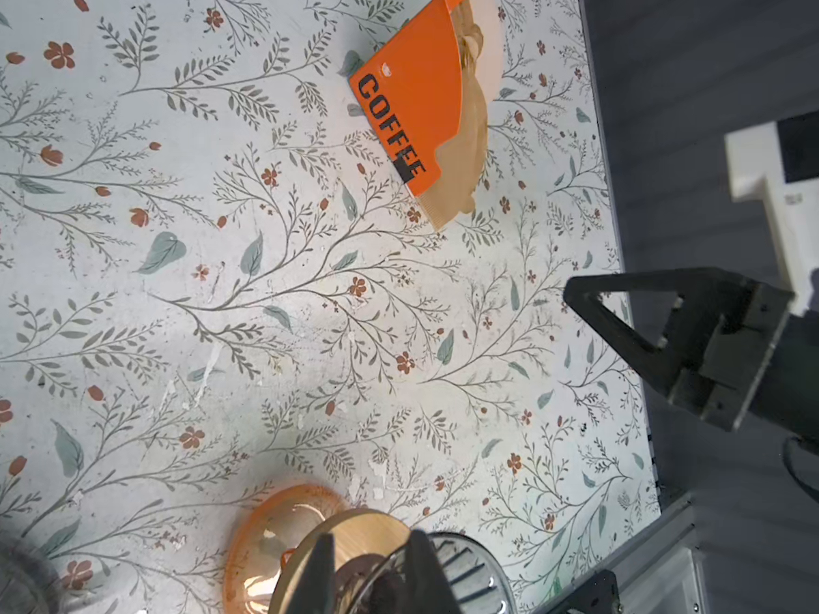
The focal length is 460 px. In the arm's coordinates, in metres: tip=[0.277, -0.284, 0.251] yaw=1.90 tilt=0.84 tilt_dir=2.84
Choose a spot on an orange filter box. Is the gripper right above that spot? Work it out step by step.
Orange filter box: at (426, 86)
Going straight down, the gripper lands at: (158, 445)
Offset right in the picture ≈ 0.157 m
Offset up in the picture ≈ 0.242 m
Picture right, in the arm's axes = (cos(yaw), sin(yaw)) = (cos(1.90), sin(1.90)) = (-0.323, 0.946)
Picture up, in the arm's axes = (-sin(yaw), cos(yaw)) = (-0.946, -0.323)
Move = offset right * picture right + offset up * picture up = 0.157 * (-0.323, 0.946) + 0.242 * (-0.946, -0.323) = (-0.280, 0.070) m
New position = tip + move = (0.277, -0.284) + (-0.280, 0.070) = (-0.003, -0.214) m
Distance to move = sqrt((-0.280)^2 + 0.070^2) = 0.289 m
Lined up (within 0.02 m)? 0.289 >= 0.02, so no
